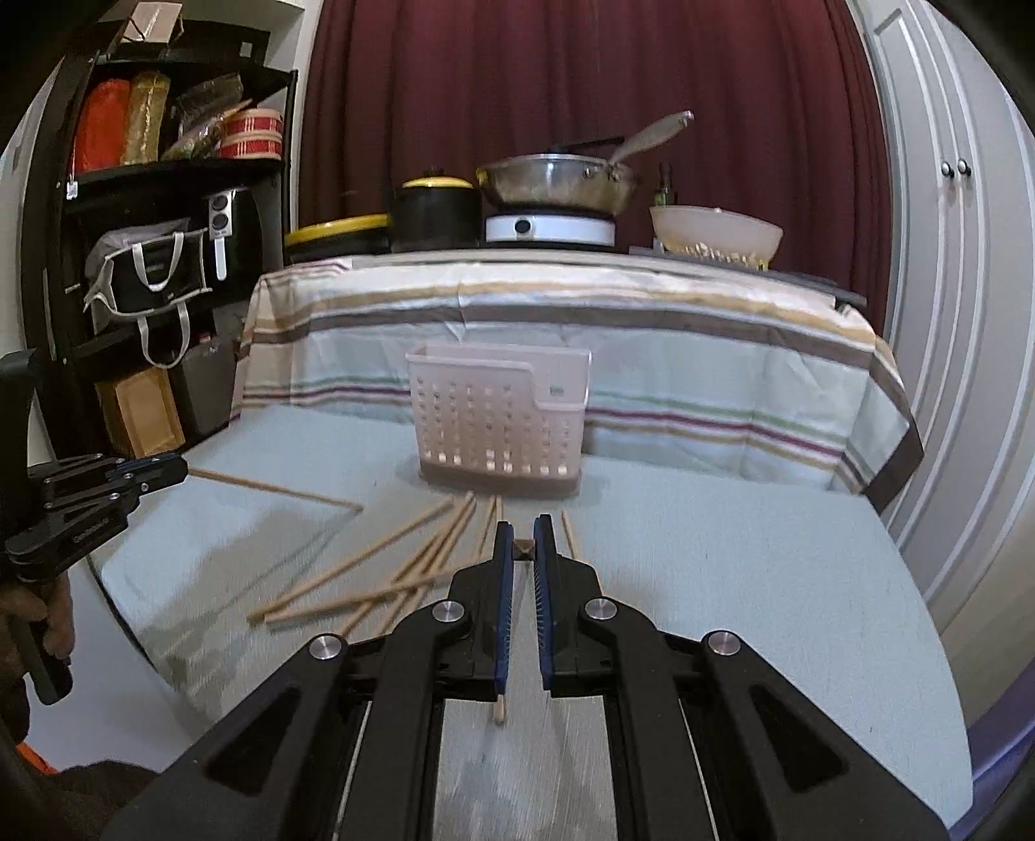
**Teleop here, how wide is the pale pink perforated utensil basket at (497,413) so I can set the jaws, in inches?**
~7.0in.

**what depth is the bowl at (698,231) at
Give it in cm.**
~48.9cm.

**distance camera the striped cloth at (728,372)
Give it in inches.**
~18.8in.

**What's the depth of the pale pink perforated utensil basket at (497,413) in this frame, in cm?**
~38.5cm.

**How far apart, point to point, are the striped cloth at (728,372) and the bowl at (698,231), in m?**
~0.217m.

